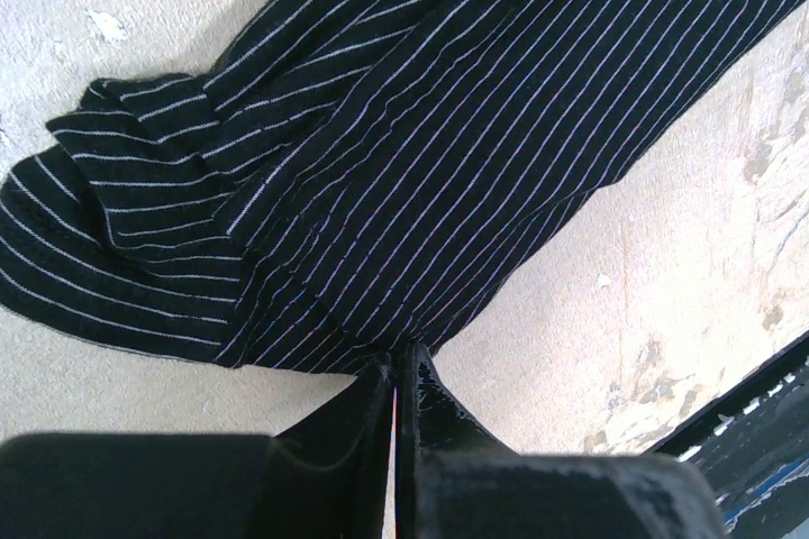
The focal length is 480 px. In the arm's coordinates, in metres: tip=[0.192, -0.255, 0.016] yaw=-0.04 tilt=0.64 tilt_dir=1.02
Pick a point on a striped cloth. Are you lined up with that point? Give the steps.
Striped cloth: at (283, 210)
Where the gripper would land if lowered vertically: (397, 343)
Offset right in the image ≈ -0.033 m
Offset up in the image ≈ 0.047 m
Image right, in the arm's axes = (cos(yaw), sin(yaw)) = (cos(-0.04), sin(-0.04)) = (0.999, -0.040)
Image up, in the arm's axes = (-sin(yaw), cos(yaw)) = (0.040, 0.999)
Move = offset right × image right + offset up × image up = -0.033 × (0.999, -0.040) + 0.047 × (0.040, 0.999) = (-0.031, 0.048) m
Target = tip + move = (0.192, -0.255) + (-0.031, 0.048) = (0.161, -0.207) m
Distance to move = √((-0.031)² + 0.048²) = 0.057 m
Lined up (within 0.02 m)? 0.057 ≥ 0.02, so no
